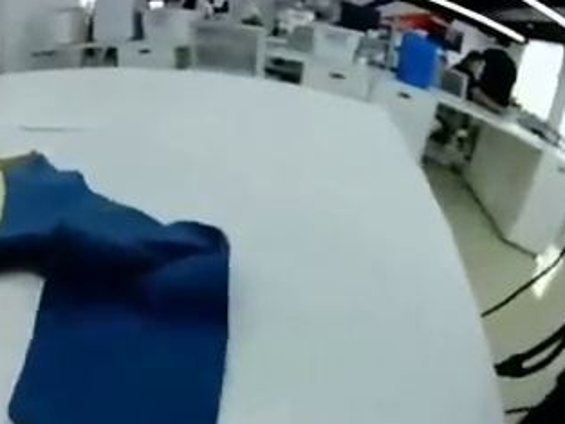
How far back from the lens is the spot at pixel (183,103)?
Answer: 61.5 centimeters.
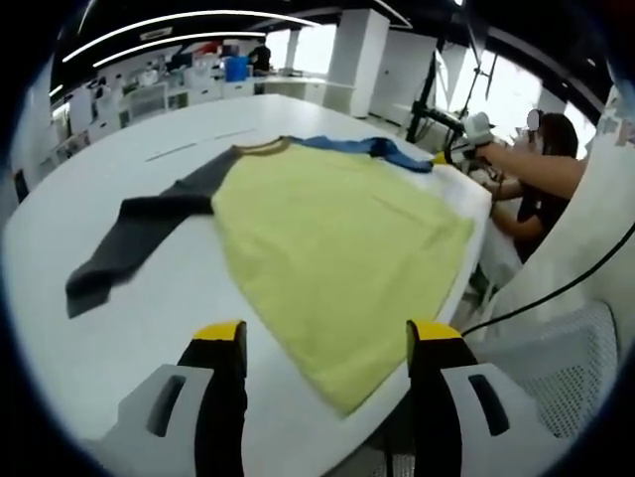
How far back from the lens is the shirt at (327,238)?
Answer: 24.3 centimeters.
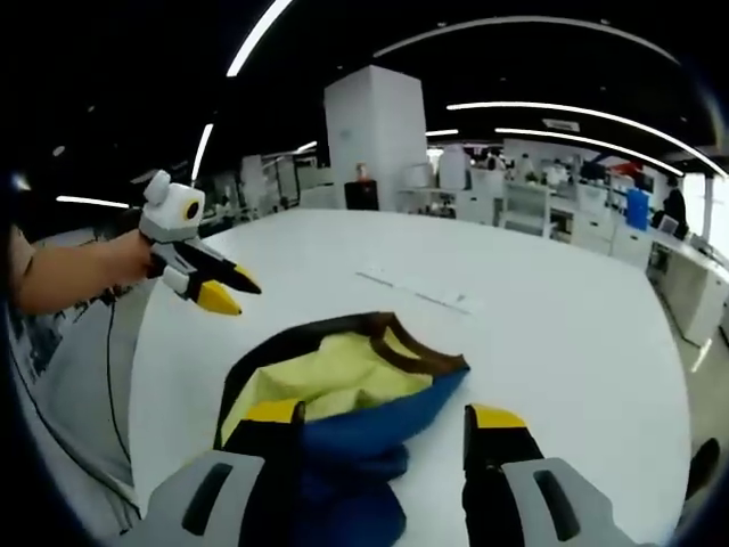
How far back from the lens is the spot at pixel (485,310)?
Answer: 37.6 centimeters.
